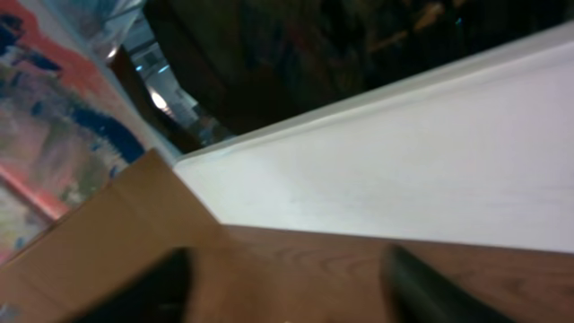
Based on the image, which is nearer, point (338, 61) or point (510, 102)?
point (510, 102)

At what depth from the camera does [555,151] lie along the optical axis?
41.3 centimetres

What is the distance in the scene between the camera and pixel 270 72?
68.29 inches

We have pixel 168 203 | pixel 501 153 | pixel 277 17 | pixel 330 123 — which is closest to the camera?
pixel 501 153

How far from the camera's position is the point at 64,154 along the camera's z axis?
1.052 metres

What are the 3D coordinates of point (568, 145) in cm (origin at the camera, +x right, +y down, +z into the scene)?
(39.5, -2.0, 40.2)

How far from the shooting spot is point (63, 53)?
1.087m

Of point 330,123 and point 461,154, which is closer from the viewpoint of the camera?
point 461,154

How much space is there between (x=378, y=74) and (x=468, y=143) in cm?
213.6

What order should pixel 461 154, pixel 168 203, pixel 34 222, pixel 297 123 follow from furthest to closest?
pixel 168 203 > pixel 34 222 > pixel 297 123 > pixel 461 154

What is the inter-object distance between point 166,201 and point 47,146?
1.524 feet

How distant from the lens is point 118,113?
1.182 meters

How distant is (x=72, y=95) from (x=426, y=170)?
1.226 m

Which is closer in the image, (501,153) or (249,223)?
(501,153)

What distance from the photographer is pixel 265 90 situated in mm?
1696

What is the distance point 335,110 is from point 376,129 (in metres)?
0.096

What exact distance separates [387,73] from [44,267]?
8.209ft

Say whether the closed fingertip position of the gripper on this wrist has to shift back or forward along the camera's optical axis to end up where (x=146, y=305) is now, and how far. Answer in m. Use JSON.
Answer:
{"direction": "back", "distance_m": 0.038}

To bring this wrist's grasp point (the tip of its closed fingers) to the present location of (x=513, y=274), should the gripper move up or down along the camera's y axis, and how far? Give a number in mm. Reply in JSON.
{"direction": "down", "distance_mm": 172}

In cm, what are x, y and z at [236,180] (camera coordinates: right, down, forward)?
(-16.8, 7.2, 102.1)

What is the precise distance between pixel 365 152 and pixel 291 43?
1.479 m

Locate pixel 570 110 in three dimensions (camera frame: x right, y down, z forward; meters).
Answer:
(0.371, -0.064, 0.374)

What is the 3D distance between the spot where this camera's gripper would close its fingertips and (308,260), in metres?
0.816

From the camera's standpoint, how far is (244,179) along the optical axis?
3.234ft

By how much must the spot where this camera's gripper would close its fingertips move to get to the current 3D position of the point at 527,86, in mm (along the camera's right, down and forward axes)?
(323, -132, 287)

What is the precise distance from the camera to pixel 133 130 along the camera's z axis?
3.965 ft

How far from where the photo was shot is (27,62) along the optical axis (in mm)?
1015
